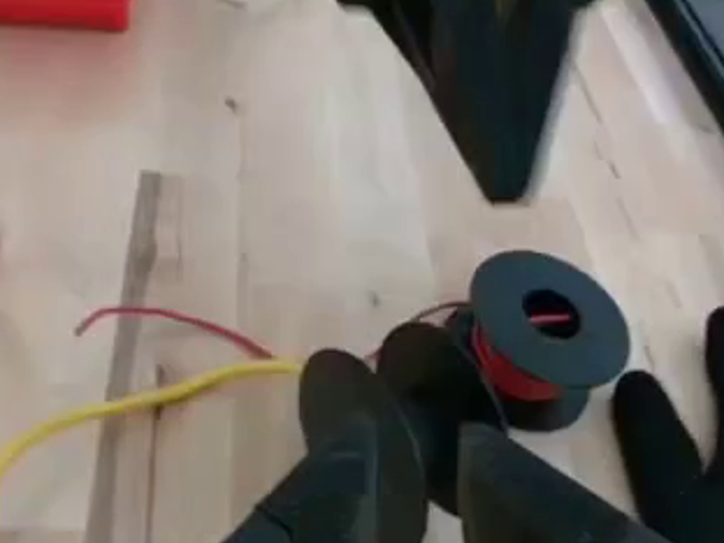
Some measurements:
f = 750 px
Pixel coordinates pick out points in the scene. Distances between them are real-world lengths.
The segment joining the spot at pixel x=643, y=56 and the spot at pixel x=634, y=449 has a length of thirty-four centimetres.
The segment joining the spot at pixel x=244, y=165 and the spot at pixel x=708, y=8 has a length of two hundred seventy-six centimetres.
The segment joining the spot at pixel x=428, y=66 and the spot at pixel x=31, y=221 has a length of nineteen centimetres.
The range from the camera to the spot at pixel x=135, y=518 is twenty-three centimetres.
